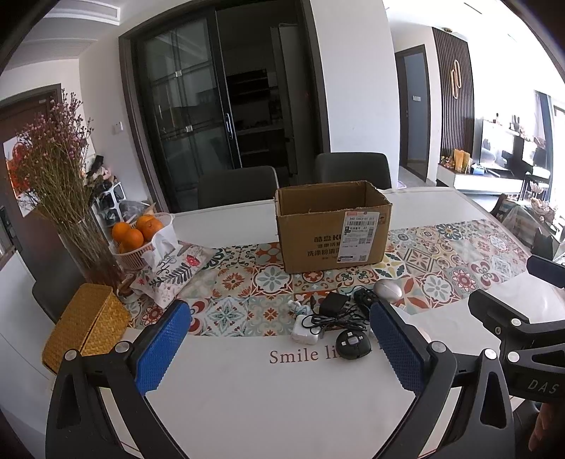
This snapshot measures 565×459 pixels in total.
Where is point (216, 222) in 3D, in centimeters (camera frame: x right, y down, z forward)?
(-22.7, -6.3, 75.4)

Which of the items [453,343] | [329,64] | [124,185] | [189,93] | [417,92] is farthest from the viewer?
[417,92]

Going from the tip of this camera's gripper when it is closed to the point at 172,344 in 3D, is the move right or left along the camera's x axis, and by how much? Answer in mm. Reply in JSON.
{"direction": "left", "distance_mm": 51}

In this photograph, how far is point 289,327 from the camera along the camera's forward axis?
37.8 centimetres

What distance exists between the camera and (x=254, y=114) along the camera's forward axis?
2.99m

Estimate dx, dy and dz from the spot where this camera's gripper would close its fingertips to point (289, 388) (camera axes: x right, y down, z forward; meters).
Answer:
(0.014, 0.194, 0.150)

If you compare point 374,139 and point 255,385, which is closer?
point 255,385

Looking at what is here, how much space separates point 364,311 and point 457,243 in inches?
15.56

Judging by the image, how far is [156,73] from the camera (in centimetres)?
116.3

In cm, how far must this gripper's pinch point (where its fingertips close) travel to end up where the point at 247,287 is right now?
35.7

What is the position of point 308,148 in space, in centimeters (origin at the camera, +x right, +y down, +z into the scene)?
(24.2, -77.4, 171.0)

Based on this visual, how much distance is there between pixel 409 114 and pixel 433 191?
328.1cm

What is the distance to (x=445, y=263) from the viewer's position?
16.91 inches

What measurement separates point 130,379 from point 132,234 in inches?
24.40

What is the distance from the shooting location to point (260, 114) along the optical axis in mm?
2997

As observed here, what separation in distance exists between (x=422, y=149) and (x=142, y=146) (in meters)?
4.05

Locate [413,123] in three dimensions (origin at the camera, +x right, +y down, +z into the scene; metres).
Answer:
(2.347, -2.057, 2.887)

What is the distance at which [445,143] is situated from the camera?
2022 mm

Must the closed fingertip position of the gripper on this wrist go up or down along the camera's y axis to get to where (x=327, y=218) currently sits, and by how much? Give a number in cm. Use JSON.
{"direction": "up", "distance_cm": 7.6}

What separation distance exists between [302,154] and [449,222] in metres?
1.41

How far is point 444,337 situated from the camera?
0.28m

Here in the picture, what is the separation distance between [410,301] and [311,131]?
5.302 feet

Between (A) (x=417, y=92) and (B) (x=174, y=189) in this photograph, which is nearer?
(B) (x=174, y=189)

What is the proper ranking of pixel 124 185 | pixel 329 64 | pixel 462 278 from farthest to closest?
pixel 124 185
pixel 329 64
pixel 462 278

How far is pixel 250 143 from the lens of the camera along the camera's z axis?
10.547ft

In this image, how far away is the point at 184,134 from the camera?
151.7 cm

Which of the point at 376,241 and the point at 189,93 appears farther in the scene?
the point at 189,93
